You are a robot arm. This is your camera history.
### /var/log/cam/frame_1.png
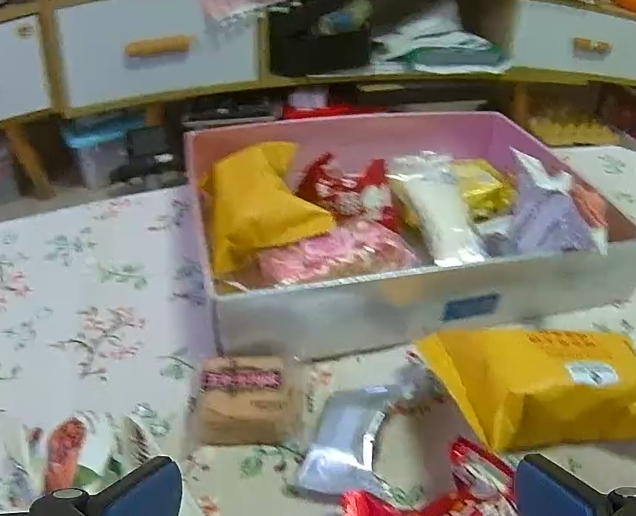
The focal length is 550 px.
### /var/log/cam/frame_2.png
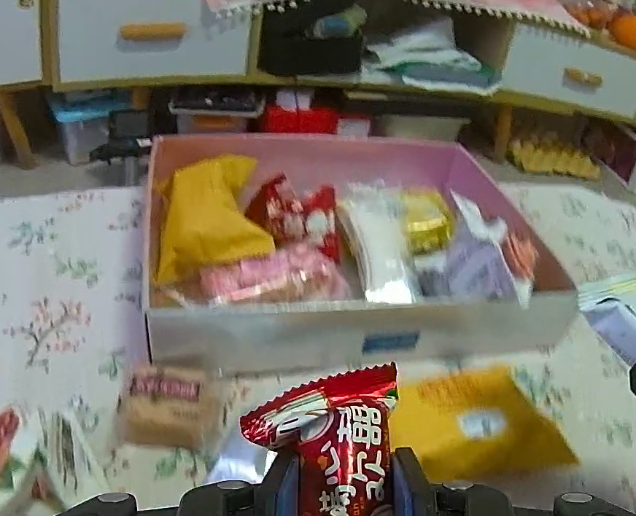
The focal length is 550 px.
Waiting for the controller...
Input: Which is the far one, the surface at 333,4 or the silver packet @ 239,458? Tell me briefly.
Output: Looks like the surface at 333,4.
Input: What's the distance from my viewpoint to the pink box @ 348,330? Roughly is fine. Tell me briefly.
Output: 11 in.
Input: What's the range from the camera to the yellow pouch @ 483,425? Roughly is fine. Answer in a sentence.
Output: It's roughly 9 in from the lens.
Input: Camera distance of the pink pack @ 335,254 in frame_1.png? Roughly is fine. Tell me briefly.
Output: Roughly 11 in from the viewpoint.
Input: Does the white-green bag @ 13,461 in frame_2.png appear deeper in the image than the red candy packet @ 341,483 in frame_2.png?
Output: yes
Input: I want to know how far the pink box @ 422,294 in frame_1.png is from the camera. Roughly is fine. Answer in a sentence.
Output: Its depth is about 10 in.
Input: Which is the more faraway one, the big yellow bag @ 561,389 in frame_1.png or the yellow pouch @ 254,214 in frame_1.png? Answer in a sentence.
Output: I think the yellow pouch.
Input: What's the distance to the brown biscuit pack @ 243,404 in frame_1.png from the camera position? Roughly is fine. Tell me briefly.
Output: Around 9 in.
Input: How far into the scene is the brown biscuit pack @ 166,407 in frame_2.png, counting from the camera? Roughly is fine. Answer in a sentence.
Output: I'd estimate 9 in.
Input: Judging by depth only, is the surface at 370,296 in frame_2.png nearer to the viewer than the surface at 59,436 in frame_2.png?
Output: no
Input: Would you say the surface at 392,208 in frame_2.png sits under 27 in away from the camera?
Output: yes
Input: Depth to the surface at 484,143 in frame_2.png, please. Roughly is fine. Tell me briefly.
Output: Close to 54 in.
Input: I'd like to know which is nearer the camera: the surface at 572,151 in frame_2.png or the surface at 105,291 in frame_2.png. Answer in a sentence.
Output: The closer one is the surface at 105,291 in frame_2.png.
